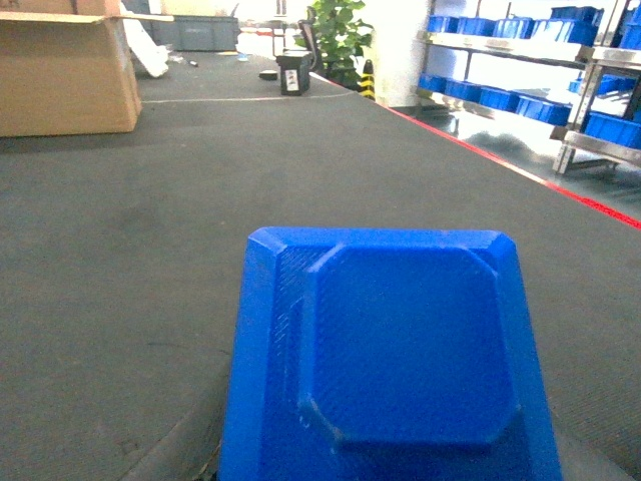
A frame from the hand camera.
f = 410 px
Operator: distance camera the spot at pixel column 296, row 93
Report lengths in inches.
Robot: The spot at pixel column 296, row 93 sits about 57.9 inches away.
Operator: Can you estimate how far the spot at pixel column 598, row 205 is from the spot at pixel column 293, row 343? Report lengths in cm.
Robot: Roughly 82.4 centimeters in a straight line.
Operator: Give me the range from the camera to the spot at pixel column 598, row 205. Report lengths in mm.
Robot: Around 721 millimeters.
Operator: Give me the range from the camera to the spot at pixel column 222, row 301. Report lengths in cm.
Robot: I'd say 44.5 centimeters.
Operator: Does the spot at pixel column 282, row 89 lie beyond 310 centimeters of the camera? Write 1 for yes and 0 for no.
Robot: 0
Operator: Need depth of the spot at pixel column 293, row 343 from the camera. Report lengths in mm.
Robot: 64 millimeters from the camera.
